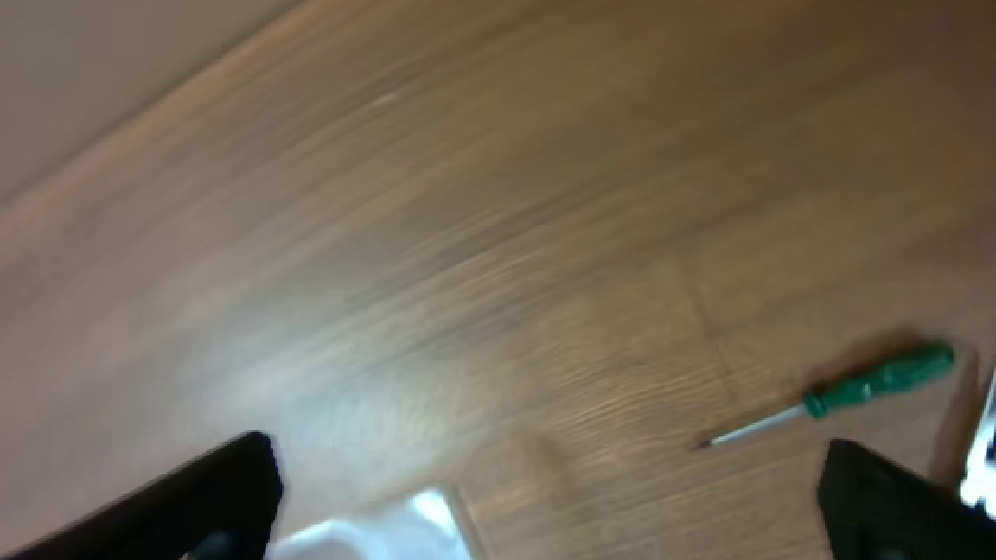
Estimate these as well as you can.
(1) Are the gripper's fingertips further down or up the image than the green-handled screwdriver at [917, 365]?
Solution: down
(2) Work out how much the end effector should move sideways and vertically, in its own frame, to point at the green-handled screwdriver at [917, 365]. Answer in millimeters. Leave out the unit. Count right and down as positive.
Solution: 182, 92
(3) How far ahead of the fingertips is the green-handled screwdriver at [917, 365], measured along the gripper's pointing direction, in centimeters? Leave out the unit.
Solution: 15.8
